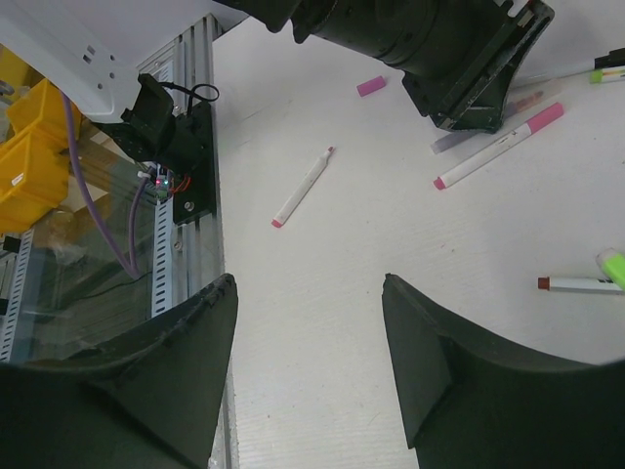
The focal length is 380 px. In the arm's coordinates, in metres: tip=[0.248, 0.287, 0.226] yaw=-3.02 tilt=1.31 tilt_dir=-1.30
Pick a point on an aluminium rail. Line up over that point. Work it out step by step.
Aluminium rail: at (164, 264)
Spot straight below the gripper: (429, 342)
Error right in the picture: about -0.343 m
Error up in the picture: about 0.121 m
Picture right, in the arm's axes = (cos(yaw), sin(yaw)) = (cos(-3.02), sin(-3.02)) = (-0.993, -0.121)
Picture up, in the arm's axes = (-sin(yaw), cos(yaw)) = (0.121, -0.993)
Move = error right * picture right + error up * picture up = -0.343 * (-0.993, -0.121) + 0.121 * (0.121, -0.993) = (0.355, -0.079) m
Goal = tip + move = (0.248, 0.287) + (0.355, -0.079) = (0.603, 0.208) m
Distance to move = sqrt(0.355^2 + (-0.079)^2) = 0.364 m
Lined up to begin with (within 0.02 m)? 0.364 >= 0.02, so no
